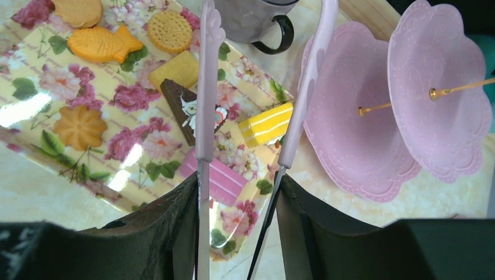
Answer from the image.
Decreasing the gripper's distance from the brown slice at <178, 102> requires a lateral move to the left.
to get centred horizontally in the frame, the flowered tray at <117, 175> needs to go right.
Vertical direction in the photo, the brown slice at <178, 102> to the flowered tray at <117, 175>: down.
